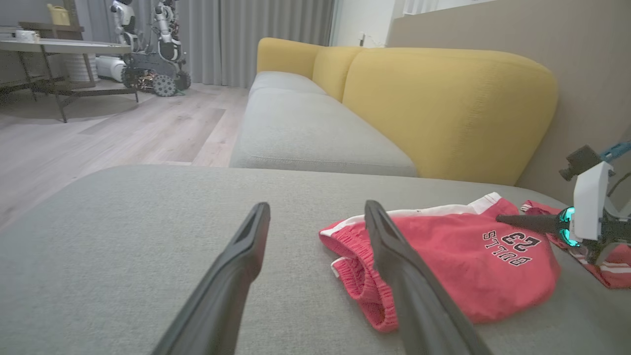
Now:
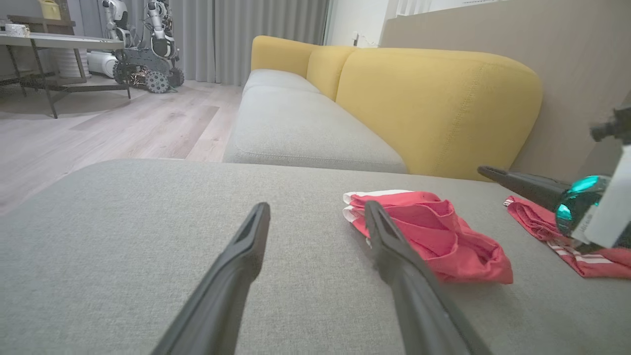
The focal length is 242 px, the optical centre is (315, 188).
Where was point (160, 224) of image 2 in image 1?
[165, 235]
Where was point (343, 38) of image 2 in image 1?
[349, 38]
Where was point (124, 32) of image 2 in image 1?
[132, 37]
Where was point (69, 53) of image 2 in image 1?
[78, 57]
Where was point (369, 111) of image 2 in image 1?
[377, 112]
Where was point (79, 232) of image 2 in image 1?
[83, 244]
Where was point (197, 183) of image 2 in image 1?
[204, 190]
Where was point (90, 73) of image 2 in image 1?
[99, 77]
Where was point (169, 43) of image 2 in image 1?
[176, 47]
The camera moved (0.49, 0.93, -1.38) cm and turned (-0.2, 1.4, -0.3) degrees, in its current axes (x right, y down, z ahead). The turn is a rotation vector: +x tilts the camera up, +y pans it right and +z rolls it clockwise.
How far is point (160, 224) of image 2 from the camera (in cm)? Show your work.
In image 1: (165, 235)
Lens distortion: small
With the camera's turn undone = (165, 235) rotated by (0.2, -1.4, 0.3) degrees = (157, 234)
Disparity in y = 234 − 224 = 10 px
Pixels from centre = 234 − 188 = 46 px
Depth = (focal length × move down − pixels from centre × move ahead) / disparity = (242 × 0.93 − 46 × (-1.38)) / 10 = (225.06 − (-63.48)) / 10 = 288.54 / 10 = 28.9 cm
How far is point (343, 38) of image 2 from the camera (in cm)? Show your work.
In image 1: (349, 38)
Lens distortion: small
With the camera's turn undone = (349, 38) rotated by (0.2, -1.4, 0.3) degrees = (344, 37)
Disparity in x = 344 − 343 = 1 px, too small to triangulate
Estimated depth ≈ 250.7 cm
